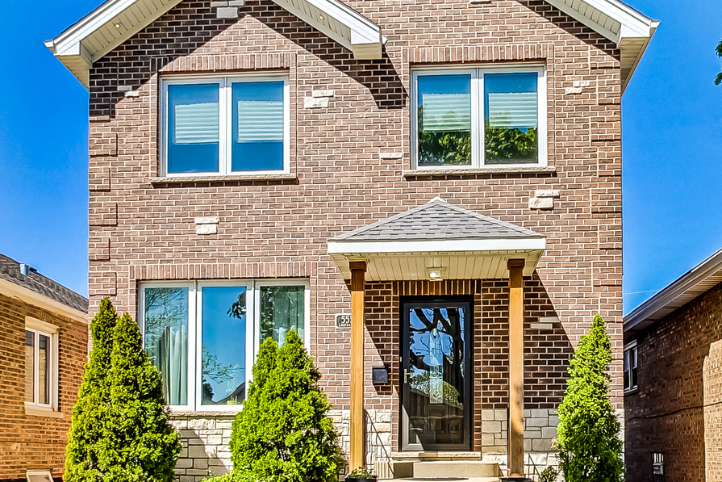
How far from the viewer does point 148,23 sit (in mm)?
12869

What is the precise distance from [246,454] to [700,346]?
26.1 ft

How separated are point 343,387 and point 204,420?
6.21 feet

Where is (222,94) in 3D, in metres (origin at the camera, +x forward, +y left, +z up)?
(12.83, 1.94, 2.06)

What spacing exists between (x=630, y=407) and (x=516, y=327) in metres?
10.5

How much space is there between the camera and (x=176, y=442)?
11.6m

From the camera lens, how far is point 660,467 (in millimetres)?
17802

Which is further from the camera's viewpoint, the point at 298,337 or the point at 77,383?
the point at 77,383

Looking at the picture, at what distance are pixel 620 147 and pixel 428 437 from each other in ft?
15.1

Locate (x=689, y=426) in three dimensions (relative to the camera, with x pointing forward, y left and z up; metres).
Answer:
(15.60, -5.49, -3.08)

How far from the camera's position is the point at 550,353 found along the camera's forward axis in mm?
12104

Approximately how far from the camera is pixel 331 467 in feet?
35.7

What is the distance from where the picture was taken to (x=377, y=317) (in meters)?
12.4

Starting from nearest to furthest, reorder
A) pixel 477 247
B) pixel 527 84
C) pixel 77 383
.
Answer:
pixel 477 247
pixel 527 84
pixel 77 383

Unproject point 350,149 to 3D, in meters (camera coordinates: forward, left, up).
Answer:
(12.52, 0.14, 1.25)

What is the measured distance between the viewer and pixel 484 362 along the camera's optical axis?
40.1 ft

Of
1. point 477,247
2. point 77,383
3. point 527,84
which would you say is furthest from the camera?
point 77,383

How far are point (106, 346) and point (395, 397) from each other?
373cm

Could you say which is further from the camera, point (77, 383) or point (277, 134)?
point (77, 383)

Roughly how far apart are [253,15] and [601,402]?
6.91 meters

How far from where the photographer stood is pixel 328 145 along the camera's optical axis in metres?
12.5

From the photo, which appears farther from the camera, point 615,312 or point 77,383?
point 77,383

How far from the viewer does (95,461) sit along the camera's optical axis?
449 inches
